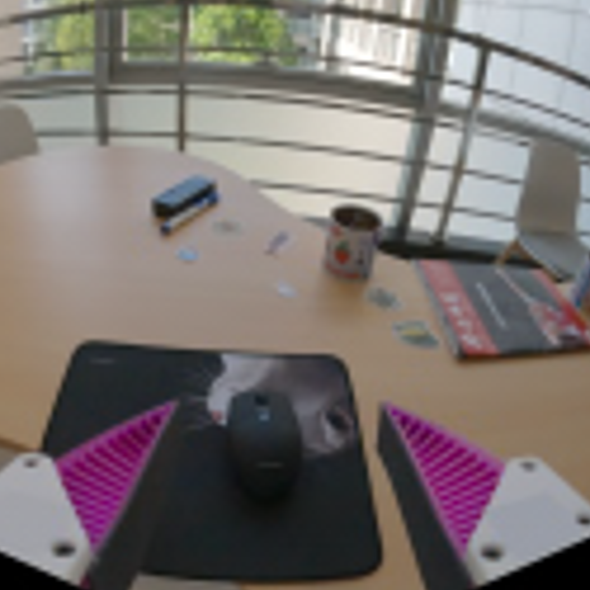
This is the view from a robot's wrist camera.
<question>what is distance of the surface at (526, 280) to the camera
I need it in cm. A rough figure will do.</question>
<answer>approximately 63 cm</answer>
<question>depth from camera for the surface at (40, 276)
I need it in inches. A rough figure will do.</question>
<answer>approximately 20 in</answer>
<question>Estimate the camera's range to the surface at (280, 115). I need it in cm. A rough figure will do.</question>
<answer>approximately 170 cm</answer>
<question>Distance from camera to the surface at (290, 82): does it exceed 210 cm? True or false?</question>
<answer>false</answer>
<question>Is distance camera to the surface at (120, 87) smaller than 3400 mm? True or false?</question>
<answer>true</answer>
